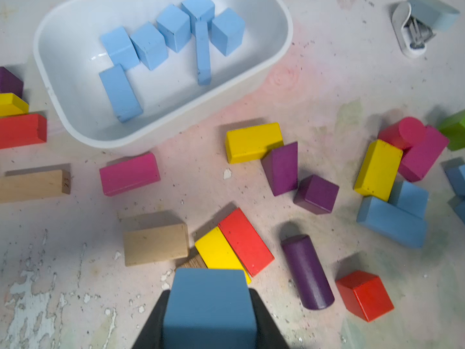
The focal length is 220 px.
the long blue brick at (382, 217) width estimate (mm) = 31
